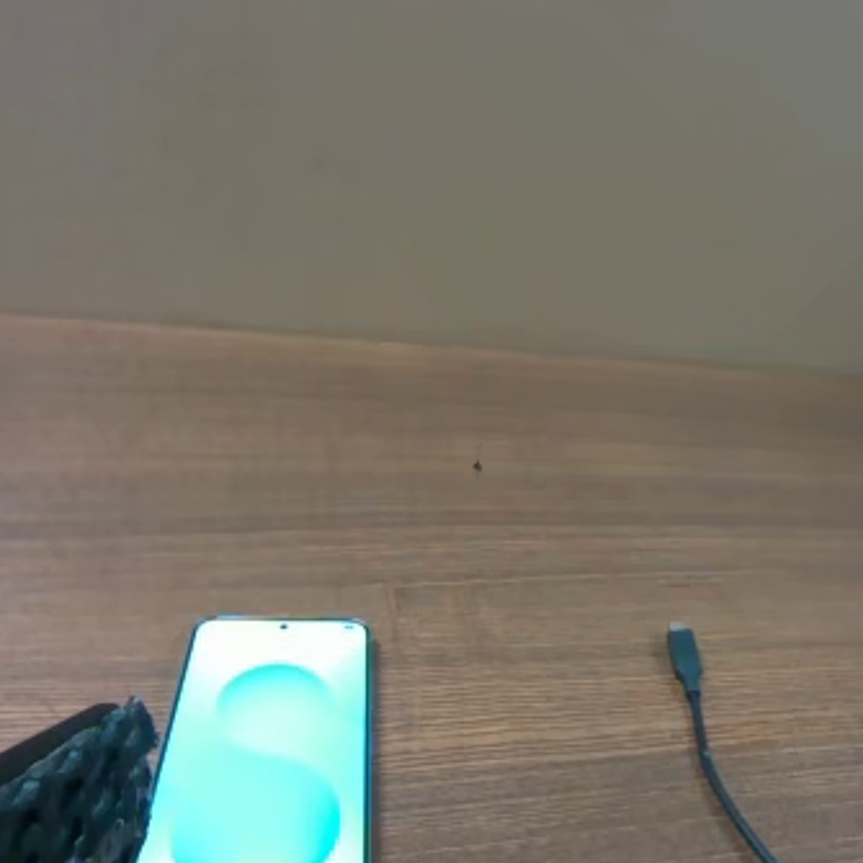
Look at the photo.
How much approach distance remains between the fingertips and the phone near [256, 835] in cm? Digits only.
10.9
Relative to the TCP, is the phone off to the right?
no
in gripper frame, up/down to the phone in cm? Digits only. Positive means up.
-14.8
